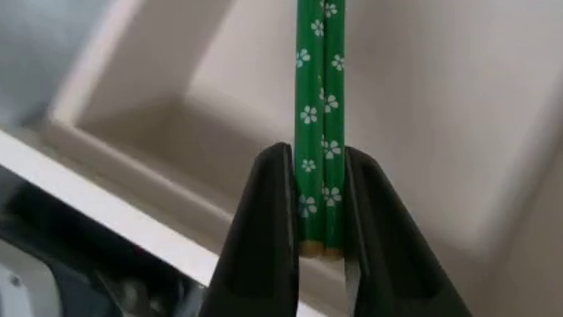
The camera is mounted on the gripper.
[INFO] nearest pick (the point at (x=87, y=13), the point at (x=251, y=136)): The point at (x=251, y=136).
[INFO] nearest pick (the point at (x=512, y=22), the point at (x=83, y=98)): The point at (x=83, y=98).
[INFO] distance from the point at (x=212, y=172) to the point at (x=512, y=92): 10.7 in.
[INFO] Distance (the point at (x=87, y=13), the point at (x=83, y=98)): 24.3 in.
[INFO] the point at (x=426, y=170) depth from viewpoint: 15.4 in.
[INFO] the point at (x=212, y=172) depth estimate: 16.6 in.
